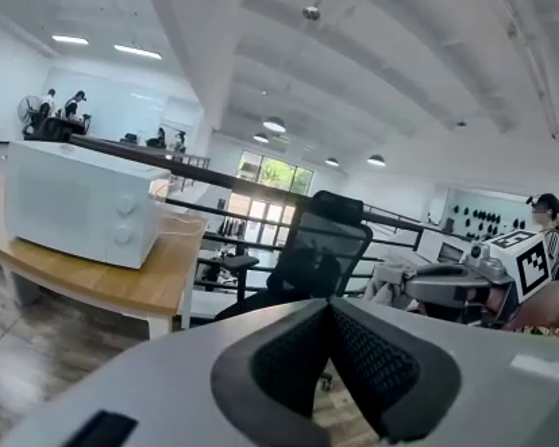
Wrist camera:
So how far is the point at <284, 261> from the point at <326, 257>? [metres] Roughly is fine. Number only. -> 0.3
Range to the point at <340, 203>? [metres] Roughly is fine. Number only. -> 1.2
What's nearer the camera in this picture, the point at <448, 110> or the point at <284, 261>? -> point at <284, 261>
